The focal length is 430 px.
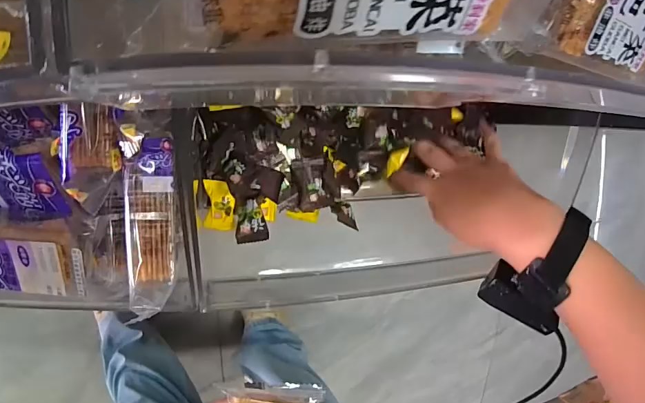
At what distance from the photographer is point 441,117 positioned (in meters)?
0.391

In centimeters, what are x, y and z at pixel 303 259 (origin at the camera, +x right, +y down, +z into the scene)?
(-4.2, 13.2, 97.0)

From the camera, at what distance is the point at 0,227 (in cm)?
19.9

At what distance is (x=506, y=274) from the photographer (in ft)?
0.958

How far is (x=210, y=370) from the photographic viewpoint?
999mm

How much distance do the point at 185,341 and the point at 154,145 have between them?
35.51 inches

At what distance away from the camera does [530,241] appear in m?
0.271

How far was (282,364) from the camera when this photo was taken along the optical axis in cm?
76.4

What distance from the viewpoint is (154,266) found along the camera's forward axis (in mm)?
222

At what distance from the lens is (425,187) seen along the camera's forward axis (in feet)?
1.206

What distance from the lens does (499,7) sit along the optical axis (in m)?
0.095

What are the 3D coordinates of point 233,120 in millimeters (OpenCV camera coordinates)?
(-71, -65, 330)

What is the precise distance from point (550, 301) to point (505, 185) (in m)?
0.099

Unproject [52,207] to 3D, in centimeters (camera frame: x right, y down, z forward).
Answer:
(-15.8, 0.5, 21.5)
